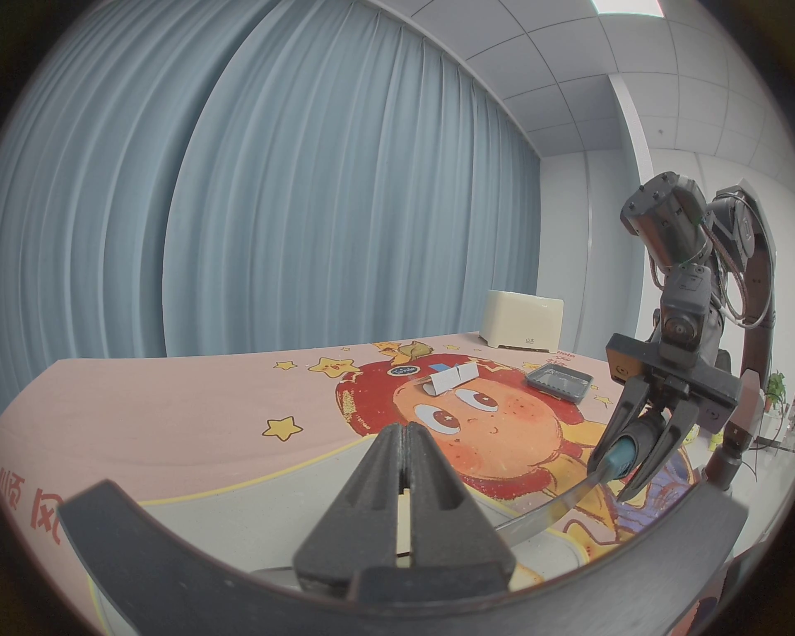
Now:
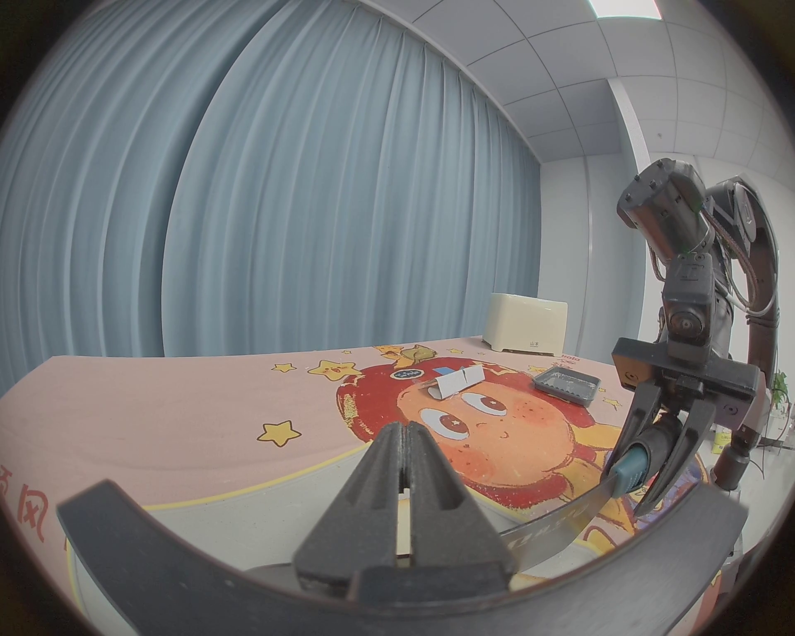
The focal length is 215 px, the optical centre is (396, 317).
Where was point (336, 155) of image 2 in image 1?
[333, 153]
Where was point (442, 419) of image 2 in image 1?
[436, 414]
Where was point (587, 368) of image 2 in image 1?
[581, 365]
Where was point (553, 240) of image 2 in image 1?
[552, 235]
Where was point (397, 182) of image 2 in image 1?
[395, 179]
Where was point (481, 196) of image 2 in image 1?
[480, 191]
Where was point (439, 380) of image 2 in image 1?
[433, 377]
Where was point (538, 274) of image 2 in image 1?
[537, 269]
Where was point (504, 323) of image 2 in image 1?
[500, 320]
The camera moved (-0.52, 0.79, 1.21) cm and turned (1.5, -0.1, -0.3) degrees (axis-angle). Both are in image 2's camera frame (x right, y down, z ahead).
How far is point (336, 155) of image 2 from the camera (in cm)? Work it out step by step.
Match in image 1: (333, 153)
Lens distortion: too large to triangulate
Depth ≈ 77.5 cm
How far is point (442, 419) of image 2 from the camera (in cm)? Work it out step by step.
Match in image 1: (436, 414)
Lens distortion: small
Without the rotation = (436, 414) rotated by (-1.5, 0.1, 0.3) degrees = (436, 421)
Shift in x = 436 - 442 = -6 px, too small to triangulate
Depth ≈ 22.5 cm
